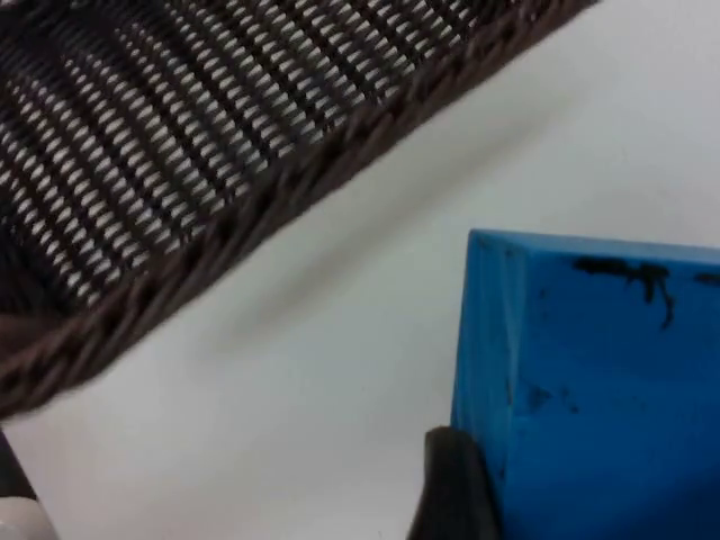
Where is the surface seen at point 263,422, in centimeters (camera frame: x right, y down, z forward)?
(-5.7, 8.1, 41.6)

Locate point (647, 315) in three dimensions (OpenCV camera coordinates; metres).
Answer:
(0.040, 0.004, 0.095)

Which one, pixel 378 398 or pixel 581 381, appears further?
pixel 378 398

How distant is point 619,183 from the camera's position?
1.536 ft

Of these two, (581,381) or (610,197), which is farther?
(610,197)

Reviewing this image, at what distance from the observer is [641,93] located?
0.49m

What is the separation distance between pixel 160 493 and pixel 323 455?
3.82 inches

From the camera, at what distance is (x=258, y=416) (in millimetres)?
417

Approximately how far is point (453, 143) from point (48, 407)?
1.034ft

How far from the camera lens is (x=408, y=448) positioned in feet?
1.34

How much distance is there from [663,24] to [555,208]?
17.8 cm

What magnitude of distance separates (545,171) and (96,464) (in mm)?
344

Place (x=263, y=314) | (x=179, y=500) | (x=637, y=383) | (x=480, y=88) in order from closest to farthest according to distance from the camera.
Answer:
1. (x=637, y=383)
2. (x=179, y=500)
3. (x=263, y=314)
4. (x=480, y=88)

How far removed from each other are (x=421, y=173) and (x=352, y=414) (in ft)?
0.57

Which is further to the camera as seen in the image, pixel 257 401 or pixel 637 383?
pixel 257 401

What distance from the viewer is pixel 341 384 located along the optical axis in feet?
1.39

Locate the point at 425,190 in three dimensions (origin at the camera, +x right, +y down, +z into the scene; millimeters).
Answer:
(46, -68, 470)

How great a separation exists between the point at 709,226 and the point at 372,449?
0.27 m

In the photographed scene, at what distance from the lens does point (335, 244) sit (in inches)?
17.98

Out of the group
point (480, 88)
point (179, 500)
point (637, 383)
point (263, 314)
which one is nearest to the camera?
point (637, 383)

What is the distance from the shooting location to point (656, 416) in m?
0.10

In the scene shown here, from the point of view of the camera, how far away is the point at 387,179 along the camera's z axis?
0.47 meters

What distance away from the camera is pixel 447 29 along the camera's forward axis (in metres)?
0.44
